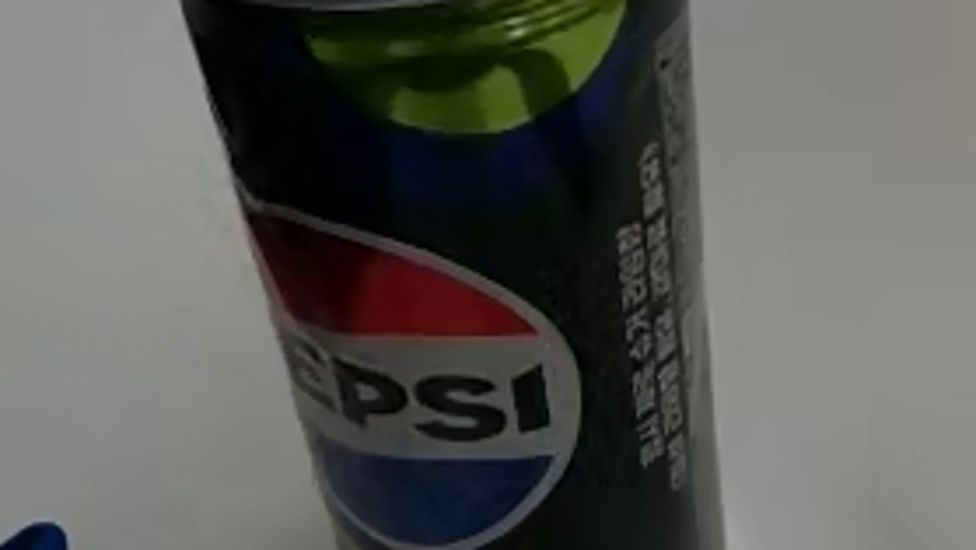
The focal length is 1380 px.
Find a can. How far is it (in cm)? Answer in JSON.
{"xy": [453, 117], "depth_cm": 12.5}
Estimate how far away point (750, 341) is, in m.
0.227
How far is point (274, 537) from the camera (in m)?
0.200
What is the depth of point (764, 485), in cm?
20.0
